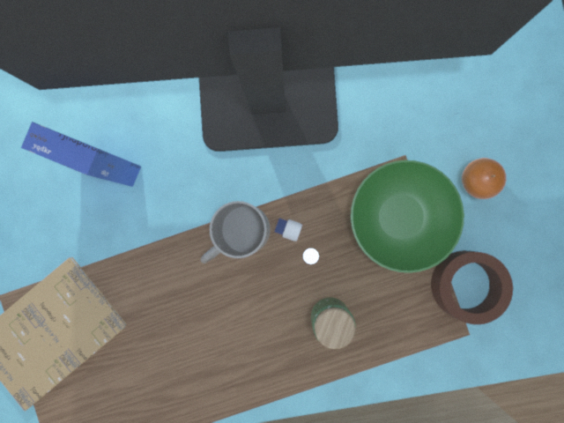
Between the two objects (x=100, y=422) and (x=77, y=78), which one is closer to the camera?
(x=77, y=78)

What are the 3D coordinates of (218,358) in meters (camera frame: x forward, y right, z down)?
(0.778, -0.102, 0.235)

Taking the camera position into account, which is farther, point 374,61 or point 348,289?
point 348,289

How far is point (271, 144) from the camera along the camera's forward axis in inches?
30.65

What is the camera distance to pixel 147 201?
790 mm

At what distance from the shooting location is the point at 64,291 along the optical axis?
2.551 feet

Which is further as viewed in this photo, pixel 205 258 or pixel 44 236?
pixel 44 236

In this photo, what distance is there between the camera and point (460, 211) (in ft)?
2.408

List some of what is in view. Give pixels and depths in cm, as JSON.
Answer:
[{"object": "box", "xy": [79, 155], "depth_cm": 61.6}, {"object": "bowl", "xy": [407, 216], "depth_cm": 77.5}, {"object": "mug", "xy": [237, 231], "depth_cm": 78.0}]

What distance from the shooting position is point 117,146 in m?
0.795

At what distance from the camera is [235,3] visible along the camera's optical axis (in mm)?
453

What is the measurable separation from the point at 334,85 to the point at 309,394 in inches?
19.53

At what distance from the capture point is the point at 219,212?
69.8 cm

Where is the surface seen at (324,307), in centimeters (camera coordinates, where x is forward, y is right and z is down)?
(69.6, 6.1, 13.8)

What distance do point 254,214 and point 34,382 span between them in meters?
0.440

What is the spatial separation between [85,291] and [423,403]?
1204 millimetres

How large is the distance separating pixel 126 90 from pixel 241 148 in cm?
21.4

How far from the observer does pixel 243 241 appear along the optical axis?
30.69 inches
